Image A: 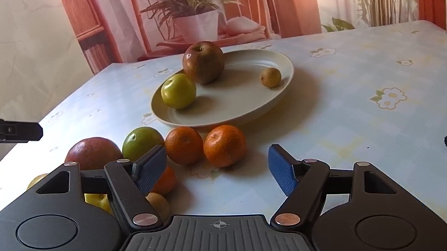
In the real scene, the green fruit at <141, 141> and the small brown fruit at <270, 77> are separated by 0.172 metres, point to point.
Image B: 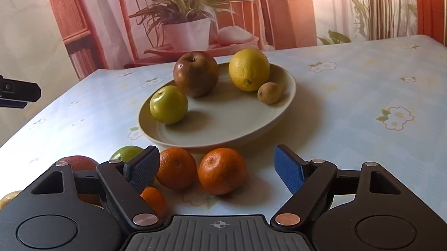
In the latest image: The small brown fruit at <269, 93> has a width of 0.029 metres.
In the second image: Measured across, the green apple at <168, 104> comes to 0.046 metres.
